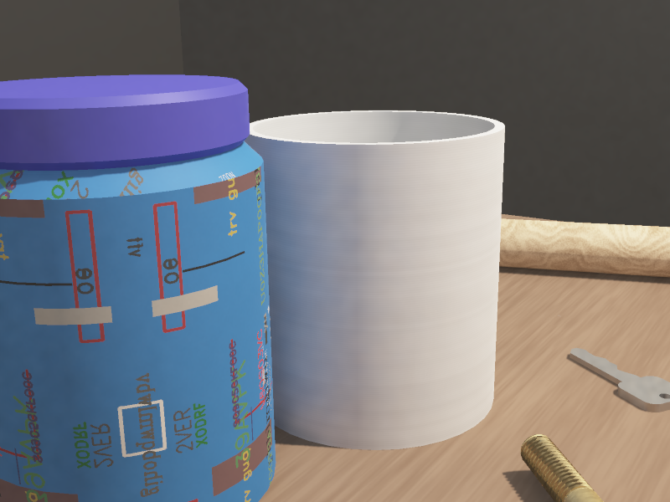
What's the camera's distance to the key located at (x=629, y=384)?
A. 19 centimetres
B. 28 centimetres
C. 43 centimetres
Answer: B
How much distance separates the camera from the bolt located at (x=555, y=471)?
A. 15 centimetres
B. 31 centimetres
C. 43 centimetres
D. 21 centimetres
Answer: D
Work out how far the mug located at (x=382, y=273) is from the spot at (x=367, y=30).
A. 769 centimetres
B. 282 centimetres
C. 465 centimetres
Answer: B
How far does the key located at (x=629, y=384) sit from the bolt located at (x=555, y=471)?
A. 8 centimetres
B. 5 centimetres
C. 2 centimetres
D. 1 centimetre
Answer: A
